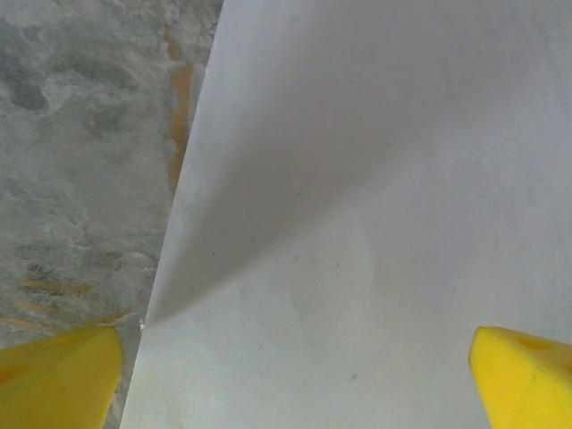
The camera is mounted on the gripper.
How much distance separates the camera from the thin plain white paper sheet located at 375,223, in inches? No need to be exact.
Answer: About 4 inches.
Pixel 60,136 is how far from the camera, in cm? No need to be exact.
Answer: Close to 9 centimeters.
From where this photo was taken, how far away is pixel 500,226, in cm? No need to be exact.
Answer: Close to 11 centimeters.
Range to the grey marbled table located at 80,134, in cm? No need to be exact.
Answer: That's 9 centimeters.
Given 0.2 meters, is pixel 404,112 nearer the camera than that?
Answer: yes
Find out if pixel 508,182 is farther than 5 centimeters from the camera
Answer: yes
